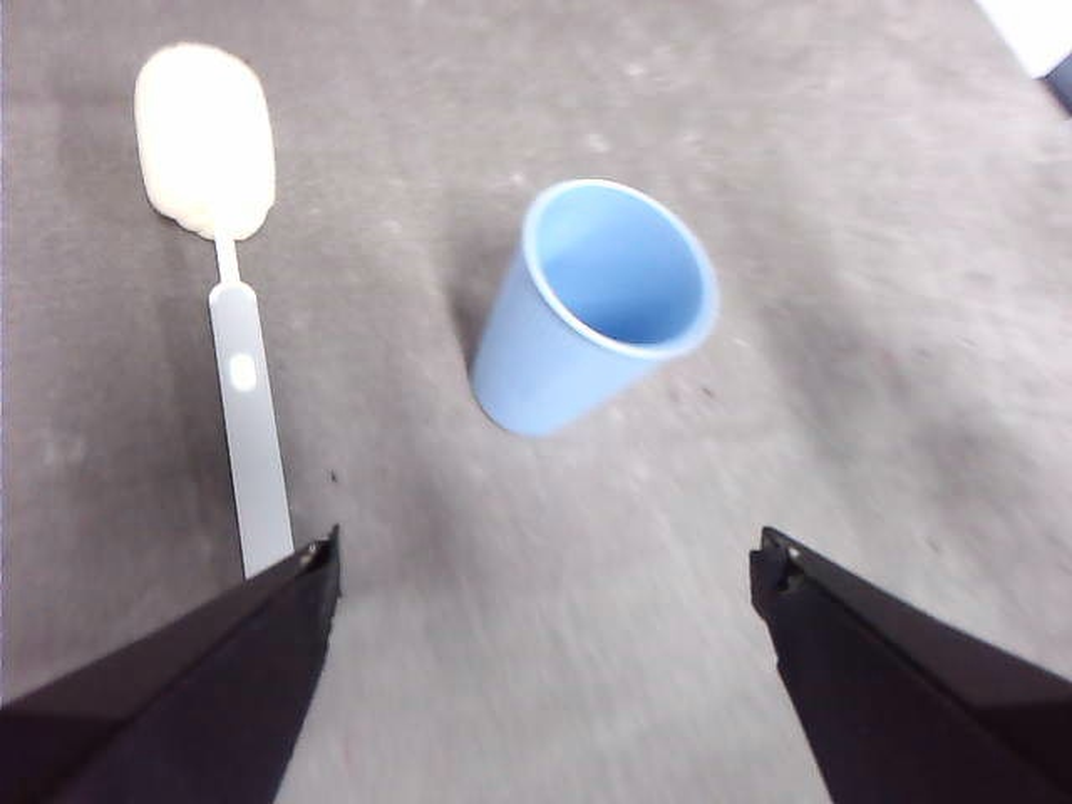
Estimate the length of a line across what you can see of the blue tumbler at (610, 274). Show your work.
Real size ≈ 9.7 cm
Edges: (477, 354), (687, 228)
Size in the image = √((687 − 477)² + (354 − 228)²) = 245 px
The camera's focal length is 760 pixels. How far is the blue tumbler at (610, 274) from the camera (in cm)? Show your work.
Depth = focal length × real size ÷ size in the image = 760 × 9.7 ÷ 245 = 30.1 cm
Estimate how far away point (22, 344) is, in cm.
29.8
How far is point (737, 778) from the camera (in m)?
0.32
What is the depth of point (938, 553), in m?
0.43
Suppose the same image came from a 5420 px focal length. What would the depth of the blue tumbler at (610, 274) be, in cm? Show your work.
Depth = focal length × real size ÷ size in the image = 5420 × 9.7 ÷ 245 = 214.6 cm
